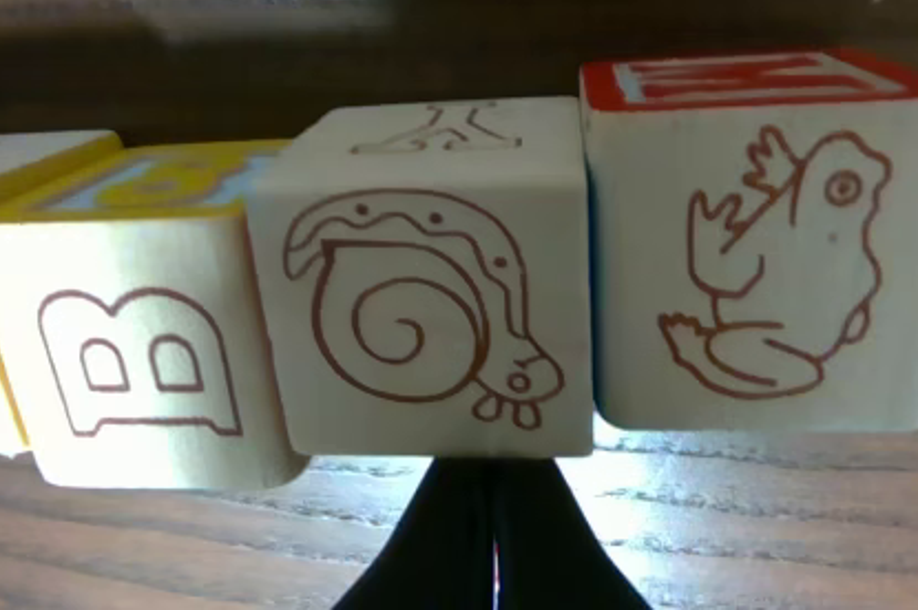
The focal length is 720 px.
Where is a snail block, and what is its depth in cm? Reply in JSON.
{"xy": [432, 292], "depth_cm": 6.2}
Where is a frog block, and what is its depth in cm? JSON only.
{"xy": [786, 257], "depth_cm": 5.8}
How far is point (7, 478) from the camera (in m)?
0.12
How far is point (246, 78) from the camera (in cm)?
9.0
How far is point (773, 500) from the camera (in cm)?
10.2
